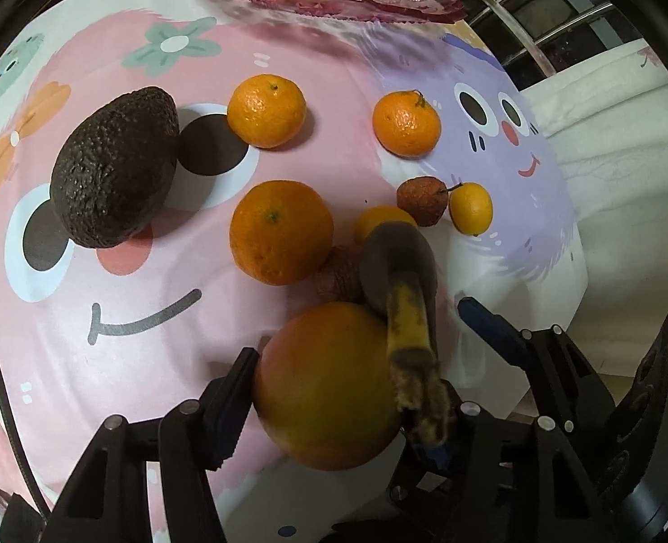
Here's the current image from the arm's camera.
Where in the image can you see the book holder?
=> No book holder in view, so I can't say.
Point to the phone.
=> I can't find the phone in this picture.
Identify whichever of the spot at pixel (374, 441) and the spot at pixel (405, 183) lies farther from the camera.
=> the spot at pixel (405, 183)
Is there an avocado in this image? Yes or no?
=> yes
